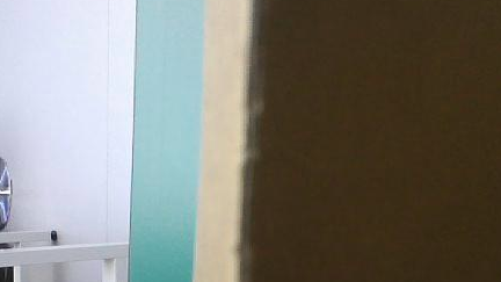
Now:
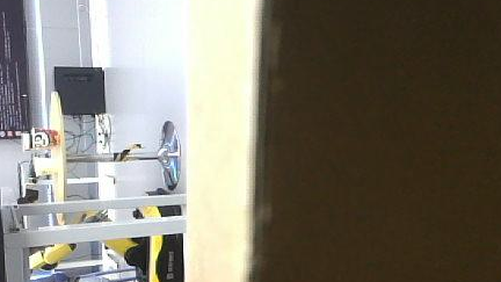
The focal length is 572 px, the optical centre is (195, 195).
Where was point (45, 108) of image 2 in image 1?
out of view
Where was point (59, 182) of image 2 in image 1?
out of view
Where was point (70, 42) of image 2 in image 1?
out of view
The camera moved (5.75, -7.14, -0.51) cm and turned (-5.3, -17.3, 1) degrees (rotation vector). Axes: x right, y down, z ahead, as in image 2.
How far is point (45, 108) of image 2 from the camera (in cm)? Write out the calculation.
Match in image 1: out of view, so can't triangulate
Depth ≈ 506.7 cm
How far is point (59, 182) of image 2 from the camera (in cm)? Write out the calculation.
Match in image 1: out of view, so can't triangulate
Depth ≈ 325.4 cm
